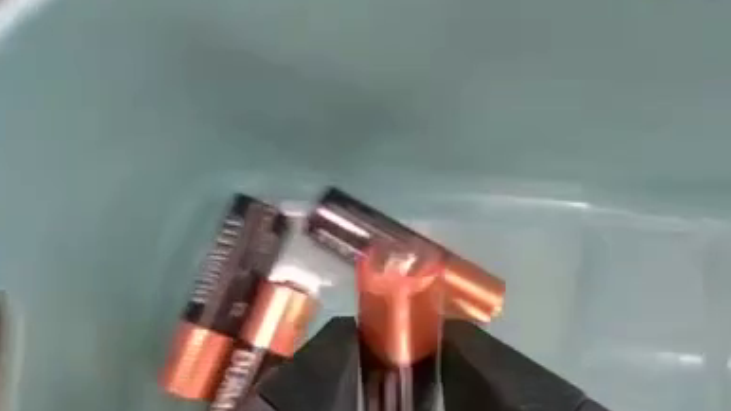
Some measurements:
The real-world distance between the surface at x=165, y=326 and the surface at x=625, y=347 is approximately 10 cm.
Measured point to point, the surface at x=671, y=300 and the surface at x=351, y=175 are 8 cm apart.
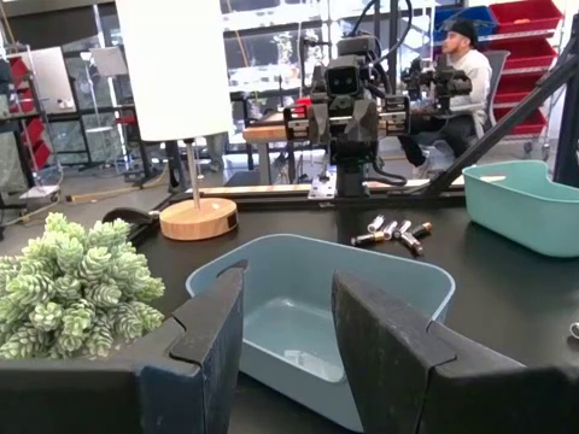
The real-world distance between the surface at x=77, y=275 and the surface at x=280, y=189 is approximately 53 cm.
Measured point to point, the surface at x=560, y=227 and the surface at x=129, y=164 are 398 cm apart.
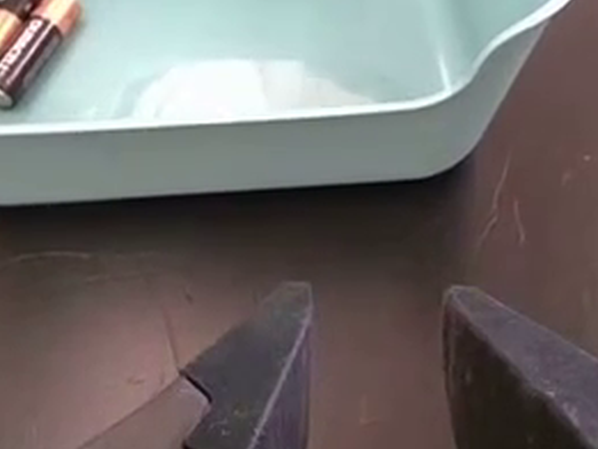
The real-world distance between the surface at x=484, y=411 and the surface at x=454, y=12 is approximately 21 cm.
Measured point to point, the surface at x=95, y=191 and the surface at x=28, y=317 are 4 cm apart.
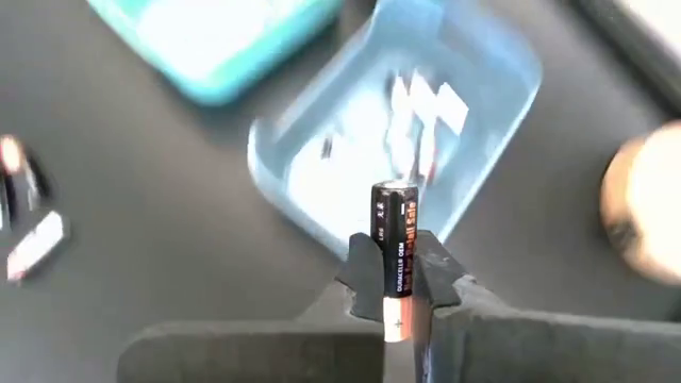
The real-world distance between the surface at x=117, y=282 and the surface at x=353, y=338 is approximately 29 cm.
Measured point to point, the surface at x=625, y=175 and the surface at x=560, y=136 are 6 cm apart.
